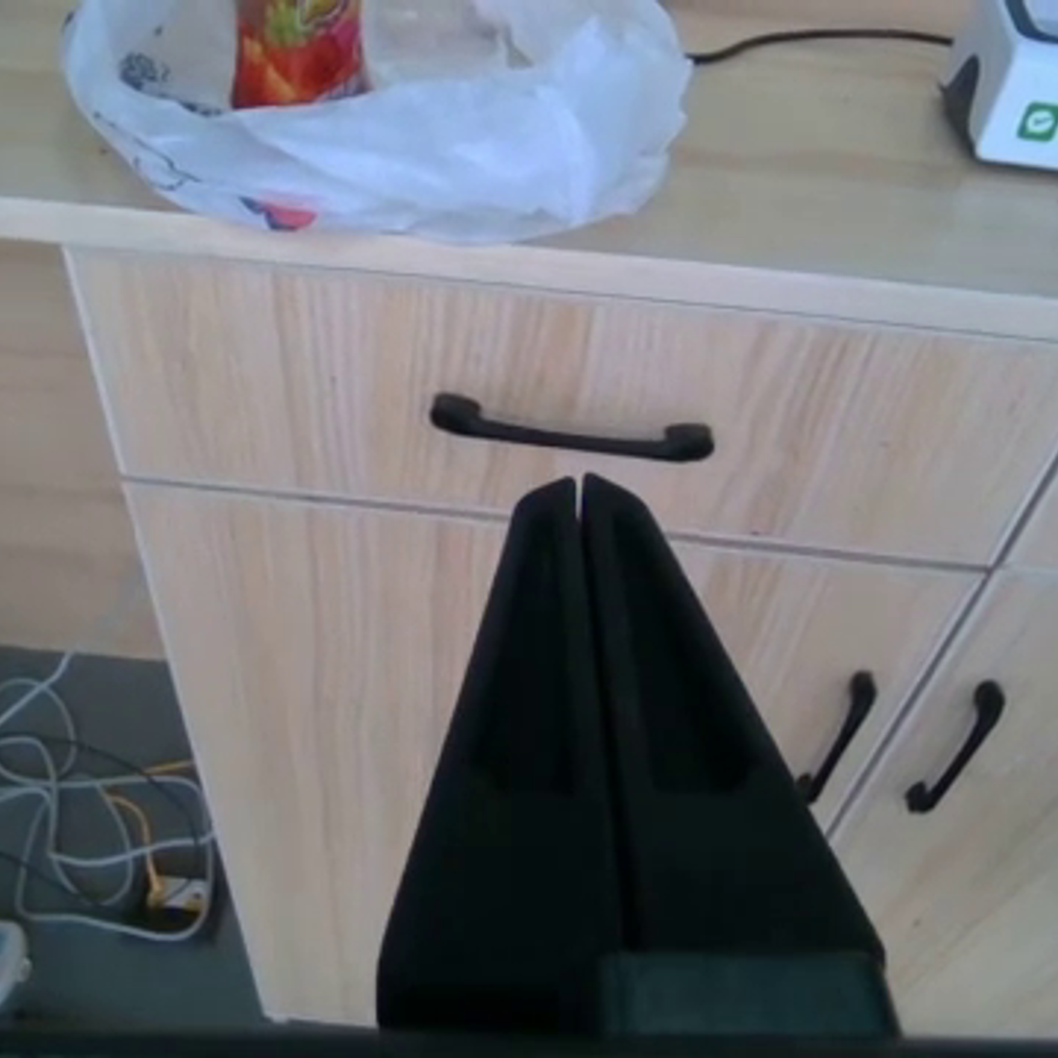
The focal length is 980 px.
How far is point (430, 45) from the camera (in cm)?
53.5
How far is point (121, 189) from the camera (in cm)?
40.0
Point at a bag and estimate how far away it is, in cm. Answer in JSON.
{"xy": [506, 133], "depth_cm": 32.1}
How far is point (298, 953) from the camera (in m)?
0.87
